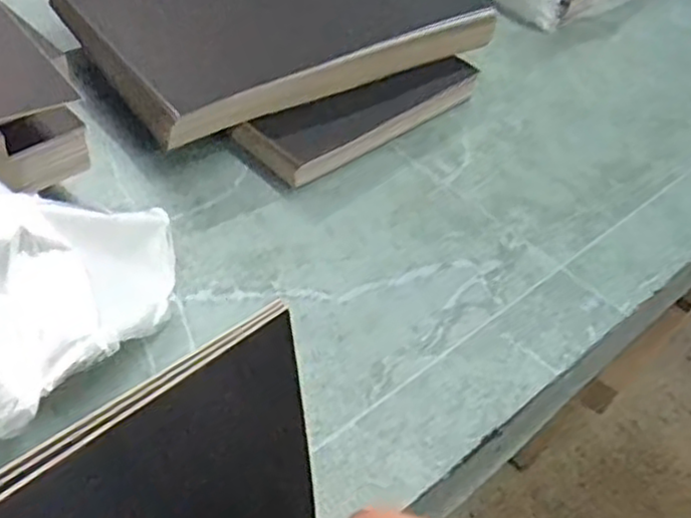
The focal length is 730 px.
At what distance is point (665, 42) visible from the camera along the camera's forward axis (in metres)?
0.926

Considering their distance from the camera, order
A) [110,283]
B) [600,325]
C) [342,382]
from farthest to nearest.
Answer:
1. [600,325]
2. [342,382]
3. [110,283]

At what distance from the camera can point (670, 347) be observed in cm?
171.4

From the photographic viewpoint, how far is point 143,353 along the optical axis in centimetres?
49.1

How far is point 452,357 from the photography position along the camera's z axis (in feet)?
1.749

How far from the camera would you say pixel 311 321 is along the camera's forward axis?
523 mm

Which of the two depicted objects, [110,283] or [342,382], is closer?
[110,283]

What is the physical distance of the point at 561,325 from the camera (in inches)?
22.45

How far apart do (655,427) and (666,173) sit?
1040 mm

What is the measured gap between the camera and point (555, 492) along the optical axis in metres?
1.445

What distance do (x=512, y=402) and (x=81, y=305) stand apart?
294 millimetres

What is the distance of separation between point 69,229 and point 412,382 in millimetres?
249

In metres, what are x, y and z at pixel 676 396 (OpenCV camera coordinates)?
(0.721, 0.300, 1.679)

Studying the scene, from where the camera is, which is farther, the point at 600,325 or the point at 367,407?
the point at 600,325

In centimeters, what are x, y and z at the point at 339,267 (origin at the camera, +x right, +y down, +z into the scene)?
(-0.6, 0.6, 57.5)

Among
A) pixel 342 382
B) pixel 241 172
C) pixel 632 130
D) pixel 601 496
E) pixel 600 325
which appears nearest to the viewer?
pixel 342 382

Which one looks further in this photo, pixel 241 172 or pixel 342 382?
pixel 241 172

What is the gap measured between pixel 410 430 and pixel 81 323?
0.721ft

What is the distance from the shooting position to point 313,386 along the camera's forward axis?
1.599 feet

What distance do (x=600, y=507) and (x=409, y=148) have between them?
104.1cm

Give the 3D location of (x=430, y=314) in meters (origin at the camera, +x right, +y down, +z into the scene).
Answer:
(0.062, 0.042, 0.561)

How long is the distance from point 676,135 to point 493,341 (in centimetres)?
38.9

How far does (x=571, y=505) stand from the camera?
1.440m
